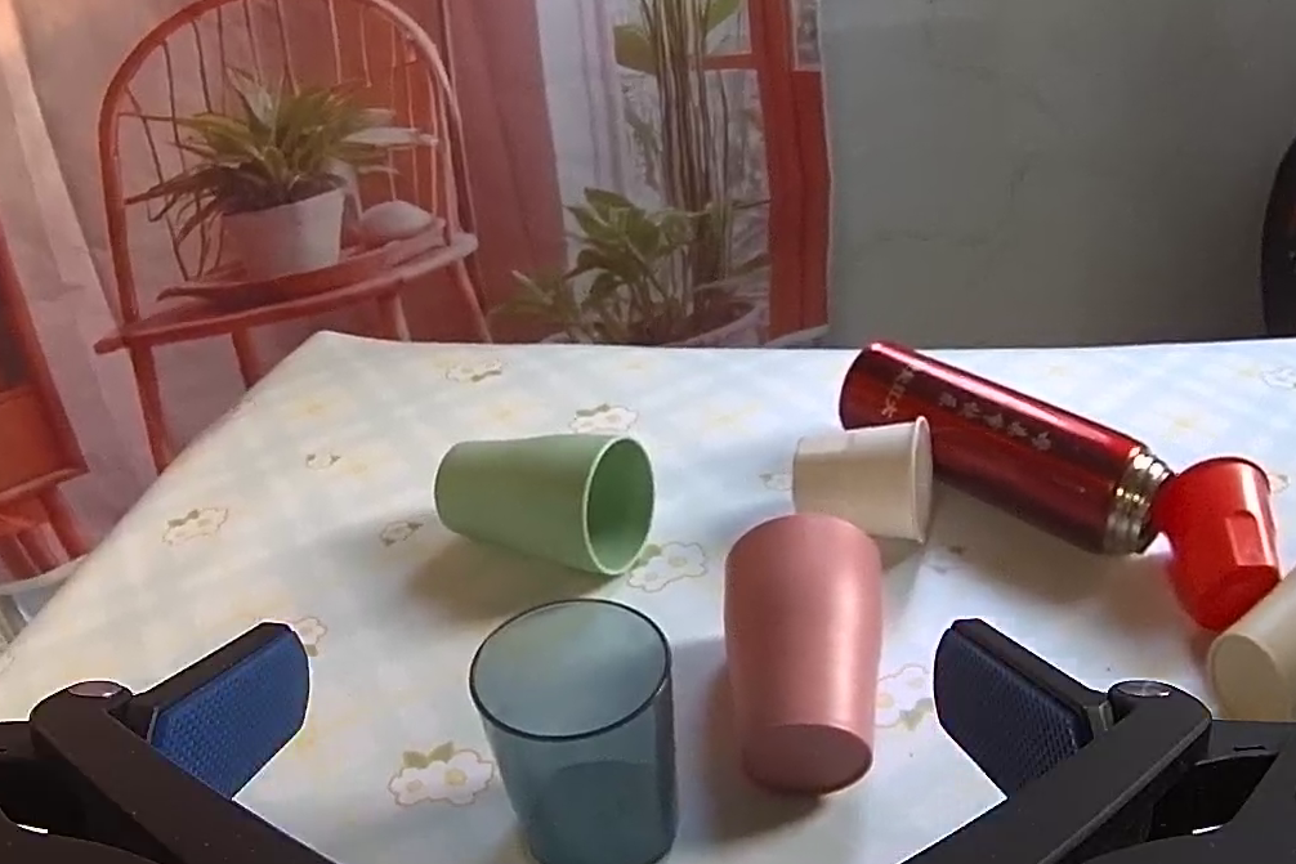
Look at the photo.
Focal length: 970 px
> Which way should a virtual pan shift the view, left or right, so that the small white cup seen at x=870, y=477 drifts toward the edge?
left
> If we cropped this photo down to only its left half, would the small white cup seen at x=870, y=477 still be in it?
no
